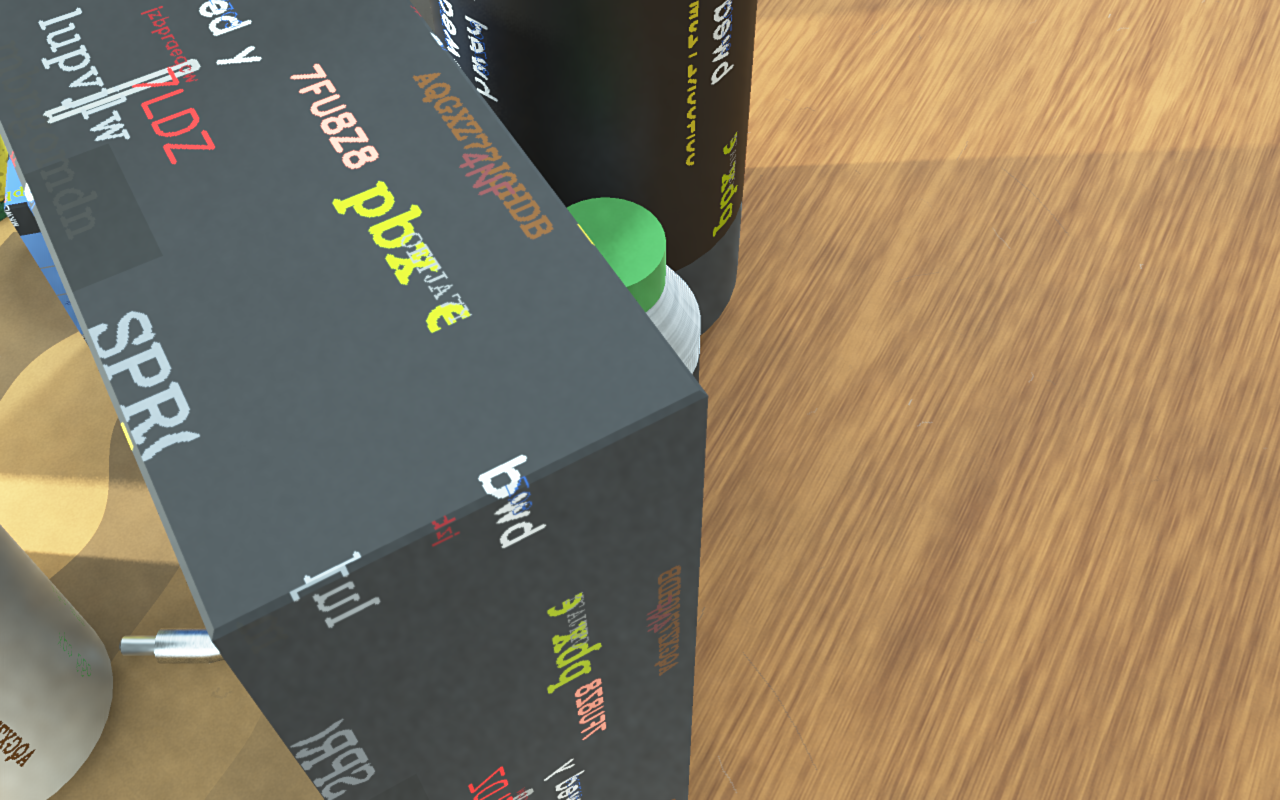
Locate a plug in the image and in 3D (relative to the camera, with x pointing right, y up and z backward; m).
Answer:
(173,646), at (-0.127, -0.067, -0.342)

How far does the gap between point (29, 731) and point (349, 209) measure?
0.654 ft

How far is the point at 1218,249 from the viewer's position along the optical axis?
43.1cm

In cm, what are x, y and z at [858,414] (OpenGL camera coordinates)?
(6.9, -0.5, -39.4)

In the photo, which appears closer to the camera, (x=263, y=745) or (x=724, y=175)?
(x=263, y=745)

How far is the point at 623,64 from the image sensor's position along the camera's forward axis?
305 millimetres

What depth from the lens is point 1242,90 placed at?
0.476 meters

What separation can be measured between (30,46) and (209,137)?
37 millimetres

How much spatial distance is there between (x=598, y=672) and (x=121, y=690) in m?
0.202

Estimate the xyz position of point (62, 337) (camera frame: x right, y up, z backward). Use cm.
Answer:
(-19.1, 2.1, -41.6)

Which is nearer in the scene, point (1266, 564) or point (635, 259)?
point (635, 259)

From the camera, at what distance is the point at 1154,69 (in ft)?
1.586

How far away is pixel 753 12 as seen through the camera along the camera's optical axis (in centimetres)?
33.0

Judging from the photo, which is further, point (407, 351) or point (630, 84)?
point (630, 84)

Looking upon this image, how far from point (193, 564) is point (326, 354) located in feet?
0.102

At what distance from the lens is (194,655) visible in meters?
0.342

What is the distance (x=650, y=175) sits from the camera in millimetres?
338

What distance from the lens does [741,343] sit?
41.1 cm
